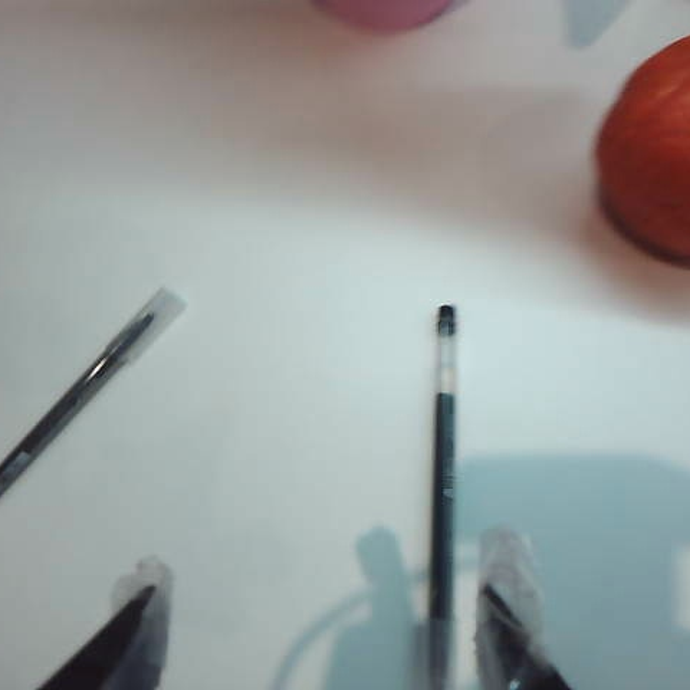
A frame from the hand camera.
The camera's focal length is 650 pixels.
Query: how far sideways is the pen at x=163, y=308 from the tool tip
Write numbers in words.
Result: Left nine centimetres
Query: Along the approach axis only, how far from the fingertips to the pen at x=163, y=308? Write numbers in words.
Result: Twenty centimetres
